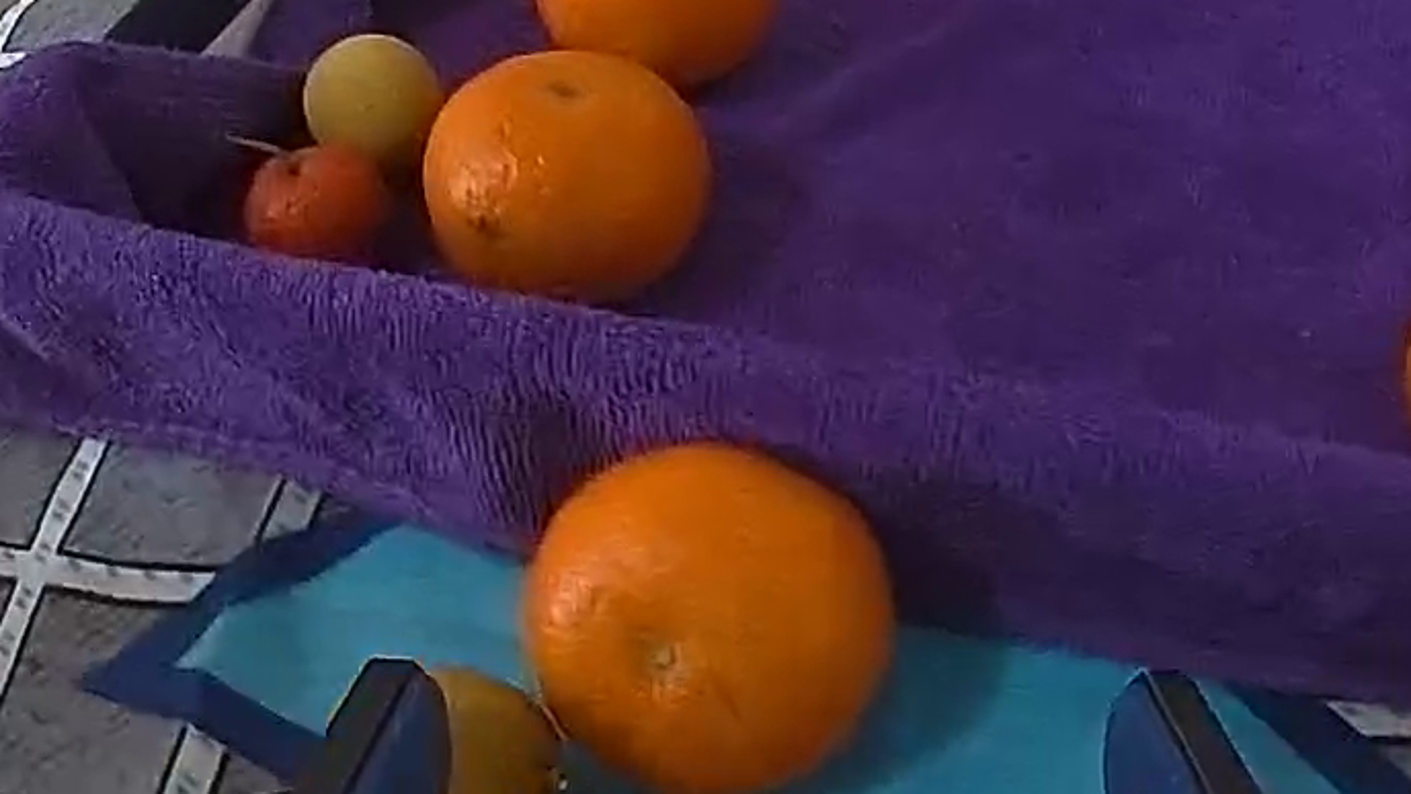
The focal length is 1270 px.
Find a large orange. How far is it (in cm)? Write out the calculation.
Location: (708, 620)
Endpoints: (543, 530), (868, 713)
Size in pixels = √((868 − 543)² + (713 − 530)²) = 373 px
Real size ≈ 3.9 cm
Distance = focal length × real size ÷ size in pixels = 1270 × 3.9 ÷ 373 = 13.3 cm
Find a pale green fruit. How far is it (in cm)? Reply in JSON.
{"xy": [374, 97], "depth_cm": 19.6}
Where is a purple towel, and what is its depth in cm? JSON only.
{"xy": [1163, 33], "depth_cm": 22.4}
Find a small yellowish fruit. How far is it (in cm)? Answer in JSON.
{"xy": [489, 790], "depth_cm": 12.7}
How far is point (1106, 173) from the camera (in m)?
0.200
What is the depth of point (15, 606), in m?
0.160
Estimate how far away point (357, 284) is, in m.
0.145
